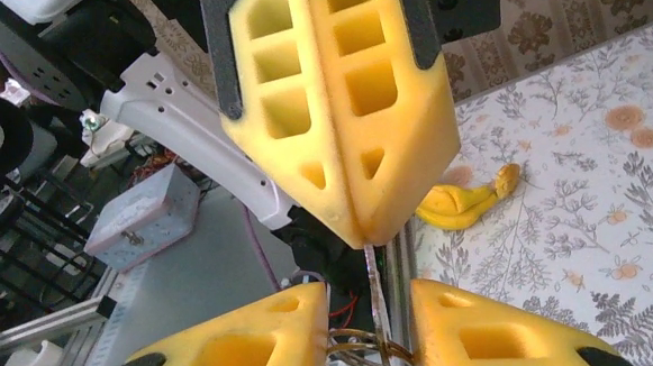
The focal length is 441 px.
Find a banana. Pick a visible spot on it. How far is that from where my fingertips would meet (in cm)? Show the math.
Where the fingertips would meet: at (368, 302), depth ≈ 9.3 cm
Banana: at (466, 198), depth ≈ 47.2 cm
Ahead = object depth − fingertip depth = 47.2 − 9.3 = 37.9 cm
Right of the fingertips ≈ 11.1 cm
Down from the fingertips ≈ 3.2 cm
Total distance = √(ahead² + right² + down²) = √(37.9² + 11.1² + 3.2²) = 39.6 cm
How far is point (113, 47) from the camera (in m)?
0.363
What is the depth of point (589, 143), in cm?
50.0
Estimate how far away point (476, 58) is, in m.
0.708
